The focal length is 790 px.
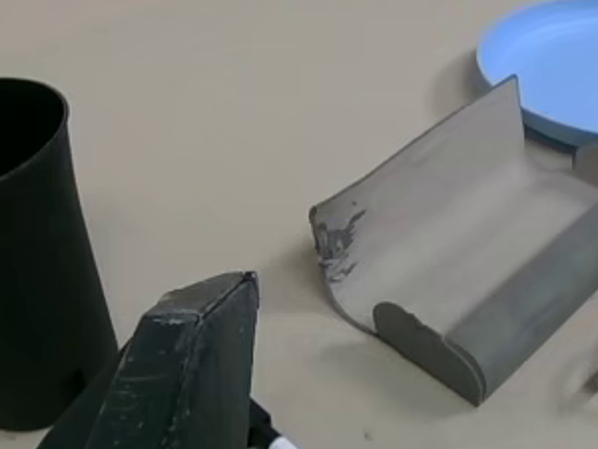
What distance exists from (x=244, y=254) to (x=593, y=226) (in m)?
0.153

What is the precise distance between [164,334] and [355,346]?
0.785 ft

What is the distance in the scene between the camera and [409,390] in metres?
0.294

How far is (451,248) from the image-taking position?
34.7 cm

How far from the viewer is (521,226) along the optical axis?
0.353 meters

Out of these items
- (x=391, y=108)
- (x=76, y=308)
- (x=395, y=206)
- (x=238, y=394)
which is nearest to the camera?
(x=238, y=394)

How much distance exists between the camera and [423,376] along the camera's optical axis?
0.298 meters

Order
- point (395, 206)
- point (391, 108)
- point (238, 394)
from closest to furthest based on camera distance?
point (238, 394)
point (395, 206)
point (391, 108)

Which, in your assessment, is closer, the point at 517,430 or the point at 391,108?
the point at 517,430

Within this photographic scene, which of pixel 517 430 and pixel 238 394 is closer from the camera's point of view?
pixel 238 394

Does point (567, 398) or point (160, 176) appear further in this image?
point (160, 176)

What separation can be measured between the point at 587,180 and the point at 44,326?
9.89 inches

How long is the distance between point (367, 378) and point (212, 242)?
0.345ft

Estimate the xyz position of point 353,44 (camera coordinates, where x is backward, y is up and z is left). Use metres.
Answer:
(-0.507, 0.117, -0.036)

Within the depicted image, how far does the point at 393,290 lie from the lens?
12.89 inches

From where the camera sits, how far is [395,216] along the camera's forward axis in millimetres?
343

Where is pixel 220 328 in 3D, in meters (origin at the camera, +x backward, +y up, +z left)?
(-0.085, -0.011, 0.008)

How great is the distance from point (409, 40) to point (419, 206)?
0.190 metres

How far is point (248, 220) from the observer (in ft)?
1.229

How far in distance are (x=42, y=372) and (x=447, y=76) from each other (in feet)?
0.970

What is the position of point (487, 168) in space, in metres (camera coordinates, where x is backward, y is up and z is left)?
(-0.379, 0.027, -0.093)

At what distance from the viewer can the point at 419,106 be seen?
440mm

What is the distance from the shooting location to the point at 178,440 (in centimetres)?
6.8
